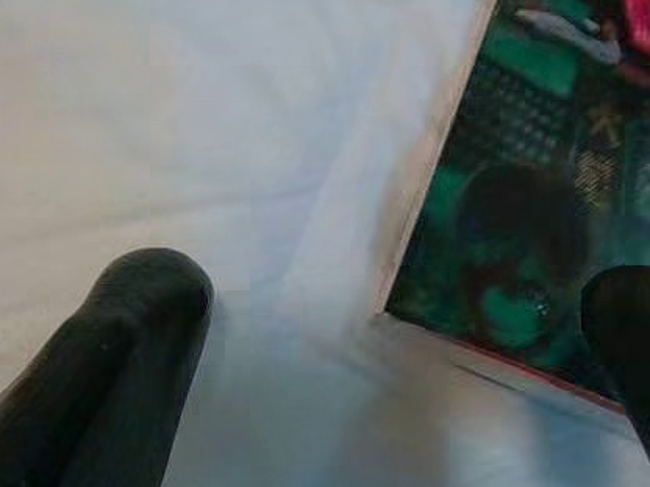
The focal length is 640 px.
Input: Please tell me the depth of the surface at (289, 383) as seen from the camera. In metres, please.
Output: 0.117 meters
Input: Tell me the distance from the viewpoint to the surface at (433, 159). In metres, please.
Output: 0.139 meters
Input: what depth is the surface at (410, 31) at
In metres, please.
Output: 0.157 meters
